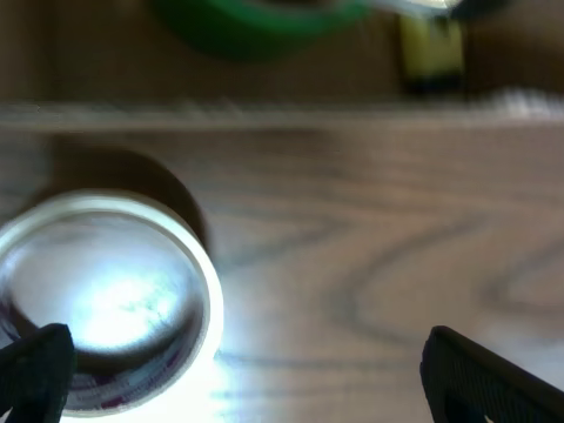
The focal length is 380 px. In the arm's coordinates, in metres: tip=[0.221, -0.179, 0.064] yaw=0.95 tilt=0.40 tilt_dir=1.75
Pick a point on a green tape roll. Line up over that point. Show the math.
Green tape roll: at (225, 37)
Where the gripper would land: (204, 279)
Error right in the picture ≈ 0.011 m
Error up in the picture ≈ 0.089 m
Picture right, in the arm's axes = (cos(yaw), sin(yaw)) = (cos(0.95), sin(0.95)) = (0.582, 0.813)
Picture up, in the arm's axes = (-sin(yaw), cos(yaw)) = (-0.813, 0.582)
Move = error right × picture right + error up × picture up = 0.011 × (0.582, 0.813) + 0.089 × (-0.813, 0.582) = (-0.066, 0.061) m
Target = tip + move = (0.221, -0.179) + (-0.066, 0.061) = (0.155, -0.118) m
Distance to move = √((-0.066)² + 0.061²) = 0.090 m
Lined up to begin with (within 0.02 m)? 0.090 ≥ 0.02, so no
